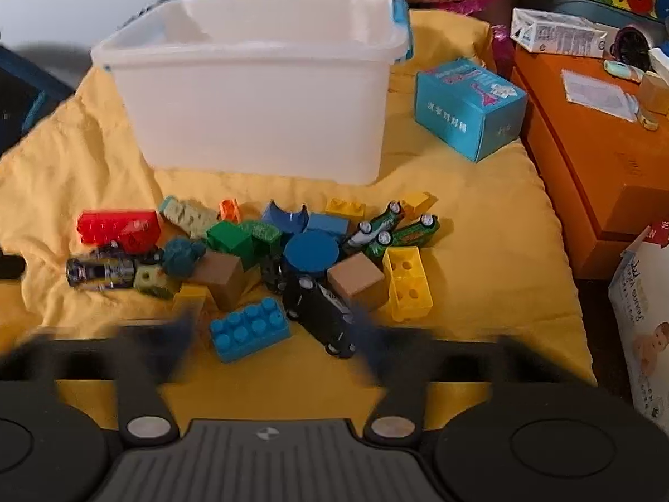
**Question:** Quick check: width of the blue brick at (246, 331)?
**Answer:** 2.7 centimetres.

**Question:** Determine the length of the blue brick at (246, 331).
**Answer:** 4.6 centimetres.

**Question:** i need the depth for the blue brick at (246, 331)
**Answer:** 23.7 centimetres.

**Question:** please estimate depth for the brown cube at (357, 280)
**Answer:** 24.7 centimetres.

